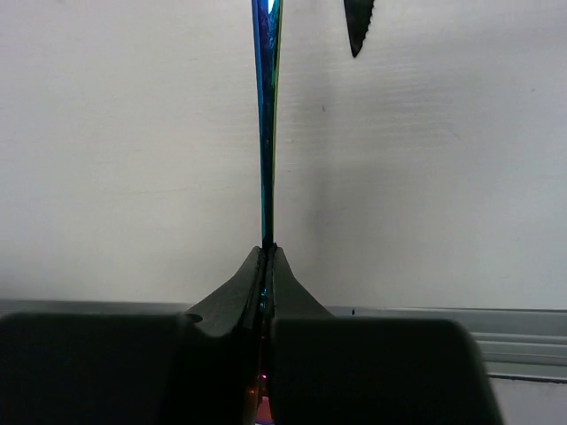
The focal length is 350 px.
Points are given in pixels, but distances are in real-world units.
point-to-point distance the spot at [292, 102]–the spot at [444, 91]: 3 inches
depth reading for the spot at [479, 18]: 6 inches
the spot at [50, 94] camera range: 8 inches
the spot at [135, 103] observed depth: 8 inches
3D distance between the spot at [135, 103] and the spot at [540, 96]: 8 inches
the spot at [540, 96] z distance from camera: 6 inches
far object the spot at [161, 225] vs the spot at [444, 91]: The spot at [161, 225]
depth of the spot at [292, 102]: 7 inches
